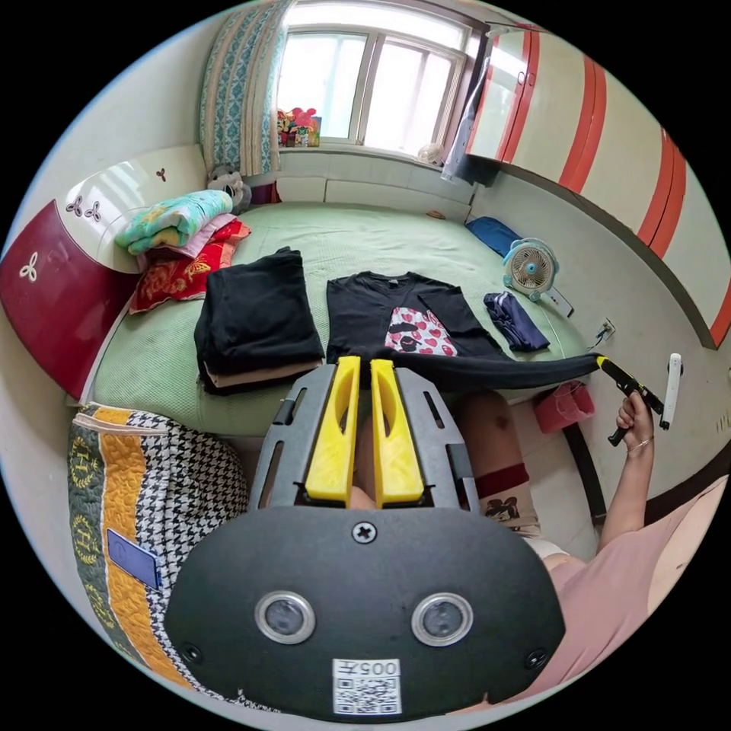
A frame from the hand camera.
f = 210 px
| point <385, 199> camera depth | 1.709 m |
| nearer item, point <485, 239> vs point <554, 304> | point <554, 304> |
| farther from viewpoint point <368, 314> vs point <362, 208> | point <362, 208> |
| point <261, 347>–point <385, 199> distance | 2.079 m |
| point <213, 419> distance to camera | 0.493 m |
